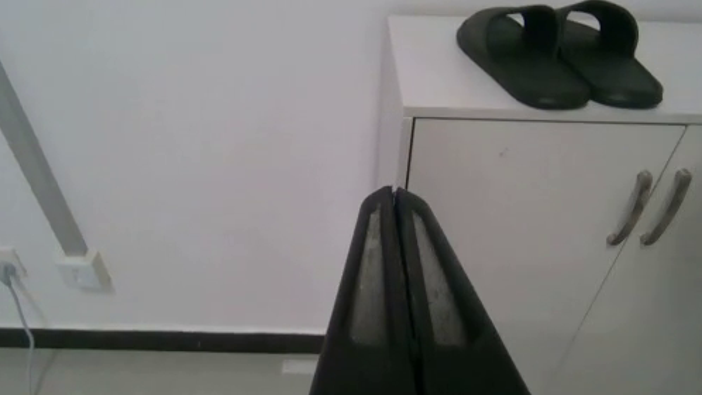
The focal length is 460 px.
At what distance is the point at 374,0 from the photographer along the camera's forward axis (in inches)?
21.51

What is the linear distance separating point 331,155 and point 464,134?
0.317 meters

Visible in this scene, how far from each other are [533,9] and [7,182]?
2.398 ft

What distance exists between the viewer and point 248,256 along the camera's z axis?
2.497 feet

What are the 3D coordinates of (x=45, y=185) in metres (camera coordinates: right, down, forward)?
(-0.444, -0.017, 0.665)

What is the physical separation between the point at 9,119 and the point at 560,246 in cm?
68.7

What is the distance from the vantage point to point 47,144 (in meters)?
0.639

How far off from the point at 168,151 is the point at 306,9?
0.904 ft

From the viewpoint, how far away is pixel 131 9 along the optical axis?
1.779 ft

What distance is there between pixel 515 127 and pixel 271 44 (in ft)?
1.106

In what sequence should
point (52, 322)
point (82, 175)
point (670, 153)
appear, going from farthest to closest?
1. point (52, 322)
2. point (82, 175)
3. point (670, 153)

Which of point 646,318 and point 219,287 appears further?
point 219,287

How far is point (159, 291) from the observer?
0.809 m

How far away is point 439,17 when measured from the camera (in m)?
0.543

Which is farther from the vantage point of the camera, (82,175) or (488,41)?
(82,175)

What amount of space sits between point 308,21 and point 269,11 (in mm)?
45

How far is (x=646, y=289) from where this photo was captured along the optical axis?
18.75 inches

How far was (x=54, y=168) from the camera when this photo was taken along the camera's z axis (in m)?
0.661

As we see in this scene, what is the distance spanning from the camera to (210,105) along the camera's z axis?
24.02 inches

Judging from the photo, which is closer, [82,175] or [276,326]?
[82,175]

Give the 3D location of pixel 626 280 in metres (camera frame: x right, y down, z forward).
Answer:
(0.288, 0.086, 0.467)

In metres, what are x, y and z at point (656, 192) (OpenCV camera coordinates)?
(0.271, -0.004, 0.400)

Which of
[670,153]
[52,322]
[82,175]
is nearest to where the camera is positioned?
[670,153]
